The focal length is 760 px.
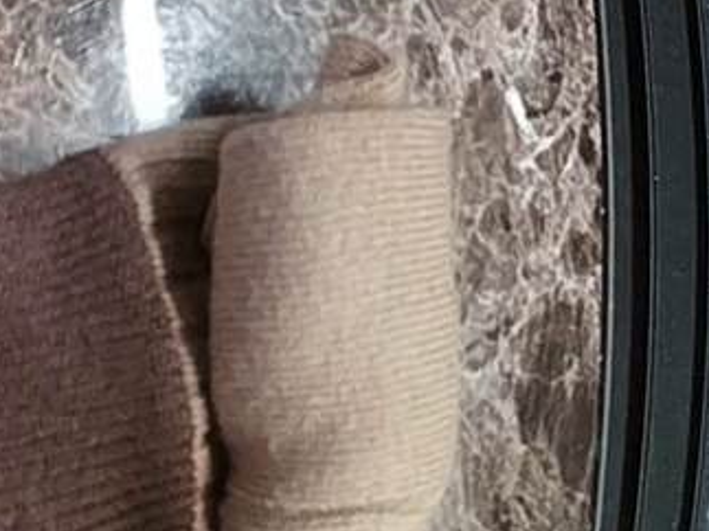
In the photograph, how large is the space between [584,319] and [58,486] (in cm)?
10.9

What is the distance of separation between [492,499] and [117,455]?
81mm

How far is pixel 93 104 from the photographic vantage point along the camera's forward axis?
91mm

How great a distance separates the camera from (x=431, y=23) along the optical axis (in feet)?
0.405

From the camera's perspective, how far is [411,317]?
0.287ft

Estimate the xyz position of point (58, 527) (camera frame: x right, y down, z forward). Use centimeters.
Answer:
(-3.2, 2.9, 7.4)

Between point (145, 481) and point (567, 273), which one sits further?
point (567, 273)

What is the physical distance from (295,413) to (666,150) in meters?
0.125

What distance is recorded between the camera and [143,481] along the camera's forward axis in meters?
0.081

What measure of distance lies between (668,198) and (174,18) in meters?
0.122

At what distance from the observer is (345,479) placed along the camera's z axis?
81 millimetres

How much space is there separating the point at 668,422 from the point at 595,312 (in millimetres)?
43

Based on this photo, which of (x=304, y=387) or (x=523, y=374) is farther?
(x=523, y=374)

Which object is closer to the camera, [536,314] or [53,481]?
[53,481]

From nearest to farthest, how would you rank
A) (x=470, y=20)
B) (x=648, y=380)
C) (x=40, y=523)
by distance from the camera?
(x=40, y=523) < (x=470, y=20) < (x=648, y=380)

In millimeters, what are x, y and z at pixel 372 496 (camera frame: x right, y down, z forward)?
(2, 26, 82)

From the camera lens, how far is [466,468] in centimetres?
13.2

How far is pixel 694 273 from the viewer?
0.576ft

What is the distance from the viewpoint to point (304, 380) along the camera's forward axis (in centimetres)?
8.0

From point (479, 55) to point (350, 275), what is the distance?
0.213 feet

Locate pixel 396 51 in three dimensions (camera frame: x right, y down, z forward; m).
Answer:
(0.007, -0.035, 0.119)

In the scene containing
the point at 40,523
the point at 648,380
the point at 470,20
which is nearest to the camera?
the point at 40,523

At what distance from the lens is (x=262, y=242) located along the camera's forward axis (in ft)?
0.267
